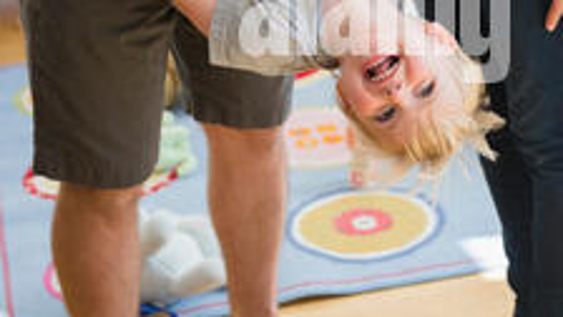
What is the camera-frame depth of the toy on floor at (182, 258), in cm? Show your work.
Opposite edges: (167, 211), (167, 306)
Actual span parallel to the image plane ≈ 16.7 cm
Span in the image = 306 - 211 = 95 px
Focal length ≈ 1170 px
Distance from the camera = focal length · actual span / span in the image = 1170 · 16.7 / 95 = 205.7 cm
